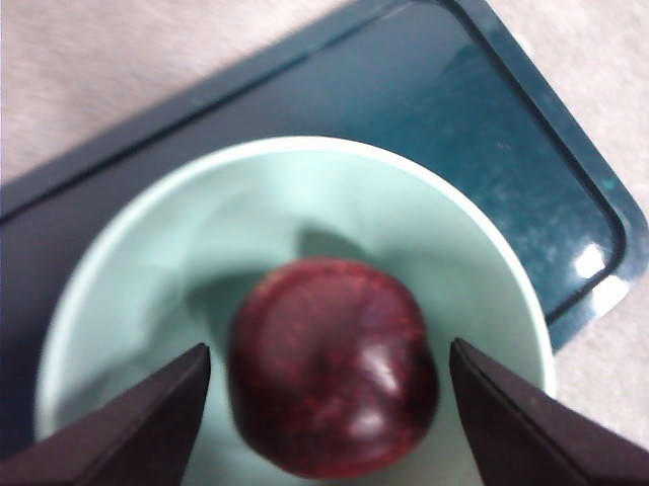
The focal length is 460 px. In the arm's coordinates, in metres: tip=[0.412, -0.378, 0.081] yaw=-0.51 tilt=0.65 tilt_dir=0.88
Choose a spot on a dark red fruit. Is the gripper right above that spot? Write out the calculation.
Dark red fruit: at (335, 377)
Going straight down, the gripper lands at: (335, 354)
Gap right in the picture ≈ -0.003 m
Gap up in the picture ≈ -0.006 m
Picture right, in the arm's axes = (cos(yaw), sin(yaw)) = (cos(-0.51), sin(-0.51)) = (0.873, -0.488)
Picture up, in the arm's axes = (-sin(yaw), cos(yaw)) = (0.488, 0.873)
Move = gap right * picture right + gap up * picture up = -0.003 * (0.873, -0.488) + (-0.006) * (0.488, 0.873) = (-0.006, -0.004) m
Goal = tip + move = (0.412, -0.378) + (-0.006, -0.004) = (0.406, -0.382) m
Length of the move = sqrt((-0.006)^2 + (-0.004)^2) = 0.007 m
Lined up (within 0.02 m)? 0.007 < 0.02, so yes
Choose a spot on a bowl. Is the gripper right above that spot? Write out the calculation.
Bowl: at (158, 286)
Going straight down, the gripper lands at: (335, 354)
Gap right in the picture ≈ -0.052 m
Gap up in the picture ≈ 0.020 m
Picture right, in the arm's axes = (cos(yaw), sin(yaw)) = (cos(-0.51), sin(-0.51)) = (0.873, -0.488)
Picture up, in the arm's axes = (-sin(yaw), cos(yaw)) = (0.488, 0.873)
Move = gap right * picture right + gap up * picture up = -0.052 * (0.873, -0.488) + 0.020 * (0.488, 0.873) = (-0.036, 0.043) m
Goal = tip + move = (0.412, -0.378) + (-0.036, 0.043) = (0.376, -0.335) m
Length of the move = sqrt((-0.036)^2 + 0.043^2) = 0.056 m
Lined up (within 0.02 m)? 0.056 >= 0.02, so no
